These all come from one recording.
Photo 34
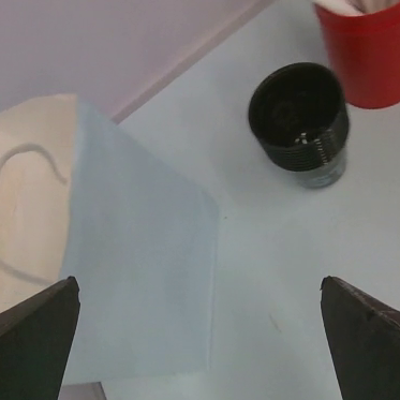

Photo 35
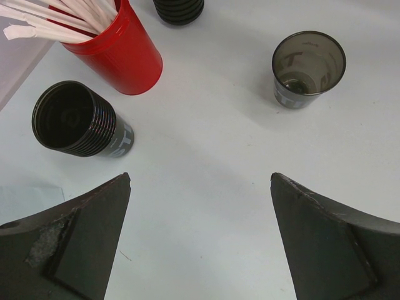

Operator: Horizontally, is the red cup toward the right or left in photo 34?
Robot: right
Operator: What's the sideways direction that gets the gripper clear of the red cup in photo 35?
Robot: right
